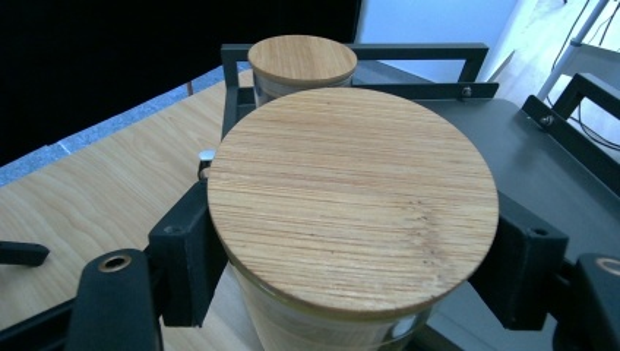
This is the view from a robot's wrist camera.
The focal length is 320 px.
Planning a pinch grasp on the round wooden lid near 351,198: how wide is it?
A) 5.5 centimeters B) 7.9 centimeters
A)

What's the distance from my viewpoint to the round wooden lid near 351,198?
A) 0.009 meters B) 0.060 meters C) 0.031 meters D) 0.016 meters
B)

